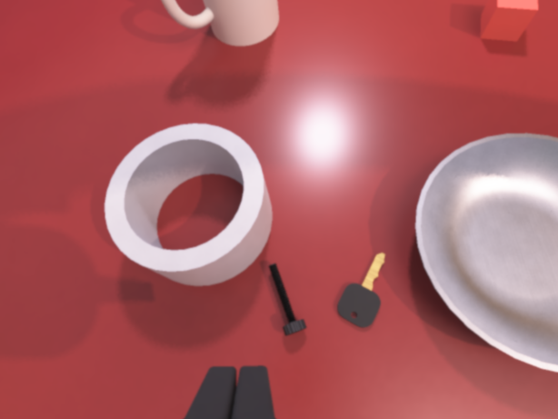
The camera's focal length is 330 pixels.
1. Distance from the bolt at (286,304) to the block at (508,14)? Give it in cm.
28.6 cm
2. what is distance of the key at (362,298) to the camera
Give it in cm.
21.6 cm
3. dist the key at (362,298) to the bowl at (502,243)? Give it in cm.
9.9 cm
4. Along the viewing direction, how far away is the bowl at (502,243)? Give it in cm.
22.1 cm
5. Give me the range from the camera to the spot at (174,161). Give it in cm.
23.9 cm
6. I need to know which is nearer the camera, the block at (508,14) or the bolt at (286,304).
the bolt
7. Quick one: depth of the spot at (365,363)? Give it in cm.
20.5 cm
